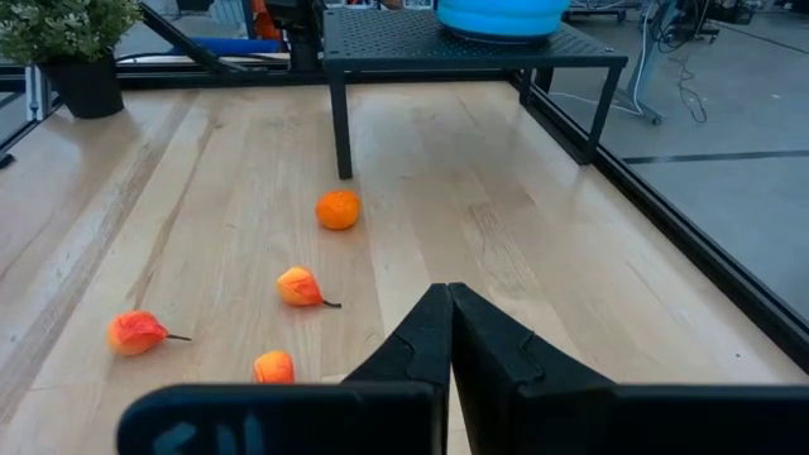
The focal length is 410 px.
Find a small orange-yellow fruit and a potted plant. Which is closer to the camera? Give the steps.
Small orange-yellow fruit: pixel (338, 204), depth: about 39.2 cm
Potted plant: pixel (60, 33), depth: about 46.0 cm
Compare the depths: 39.2 < 46.0
Closer to the camera: small orange-yellow fruit
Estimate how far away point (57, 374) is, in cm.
27.2
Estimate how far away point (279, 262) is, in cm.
36.4
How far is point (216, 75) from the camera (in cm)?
66.9
